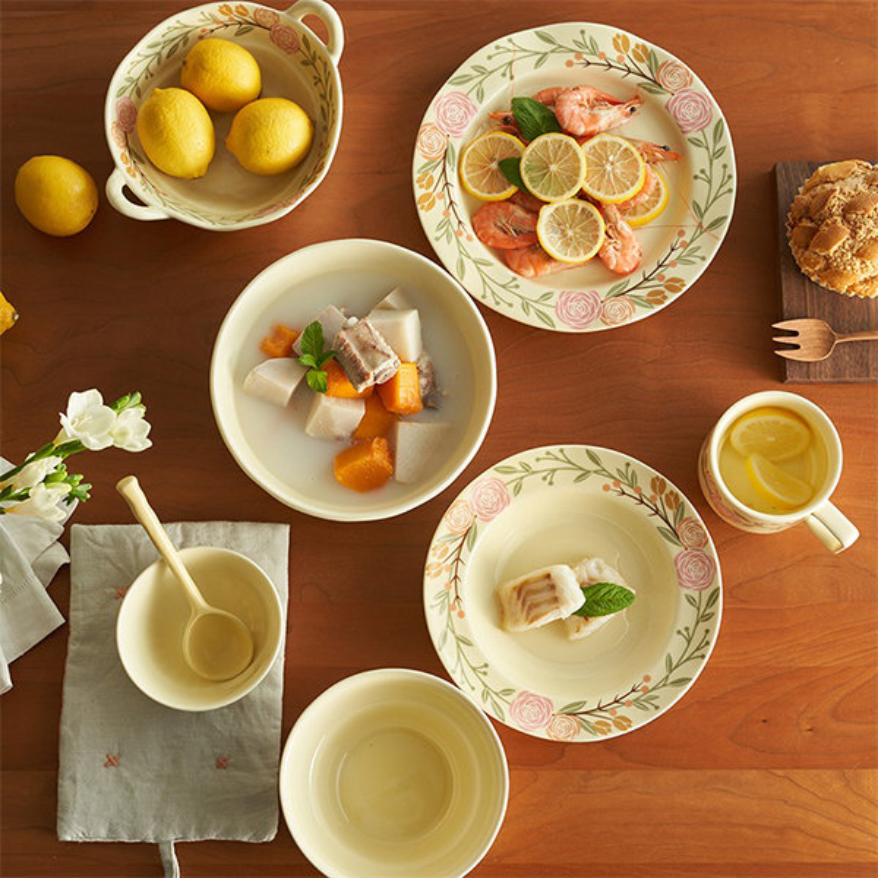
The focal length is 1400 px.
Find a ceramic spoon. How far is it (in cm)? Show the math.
Location: (205, 621)
Endpoints: (125, 477), (234, 675)
Size in the image = √((234 - 125)² + (675 - 477)²) = 226 px
True size ≈ 16.6 cm
Depth = focal length × true size / size in the image = 1400 × 16.6 / 226 = 102.8 cm
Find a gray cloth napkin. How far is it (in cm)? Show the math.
Location: (151, 738)
Endpoints: (139, 527), (174, 872)
Size in the image = √((174 - 139)² + (872 - 527)²) = 347 px
True size ≈ 25.9 cm
Depth = focal length × true size / size in the image = 1400 × 25.9 / 347 = 104.5 cm
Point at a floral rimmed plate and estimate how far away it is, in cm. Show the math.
Location: (656, 122)
Endpoints: (422, 125), (729, 218)
Size in the image = √((729 - 422)² + (218 - 125)²) = 321 px
True size ≈ 25.5 cm
Depth = focal length × true size / size in the image = 1400 × 25.5 / 321 = 111.2 cm
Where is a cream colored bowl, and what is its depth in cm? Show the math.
Location: (357, 293)
Endpoints: (229, 445), (471, 302)
Size in the image = √((471 - 229)² + (445 - 302)²) = 281 px
True size ≈ 21.3 cm
Depth = focal length × true size / size in the image = 1400 × 21.3 / 281 = 106.1 cm
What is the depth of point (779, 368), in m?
1.110
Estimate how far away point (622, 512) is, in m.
1.073
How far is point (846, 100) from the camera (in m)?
1.149
